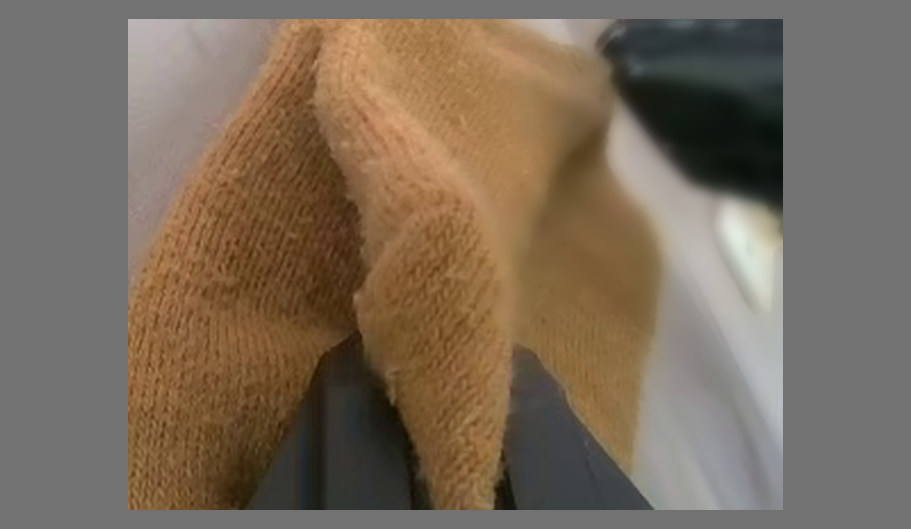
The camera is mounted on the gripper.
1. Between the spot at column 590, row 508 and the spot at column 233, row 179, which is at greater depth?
spot at column 233, row 179
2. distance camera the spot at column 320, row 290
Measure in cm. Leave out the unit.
10.2
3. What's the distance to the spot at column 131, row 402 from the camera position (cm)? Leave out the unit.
8.1
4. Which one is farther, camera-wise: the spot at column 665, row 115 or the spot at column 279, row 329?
spot at column 665, row 115
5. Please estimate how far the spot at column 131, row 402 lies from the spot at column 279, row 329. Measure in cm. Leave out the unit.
2.0
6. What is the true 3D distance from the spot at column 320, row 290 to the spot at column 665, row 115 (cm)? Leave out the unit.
8.3
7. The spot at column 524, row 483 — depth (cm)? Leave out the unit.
6.5
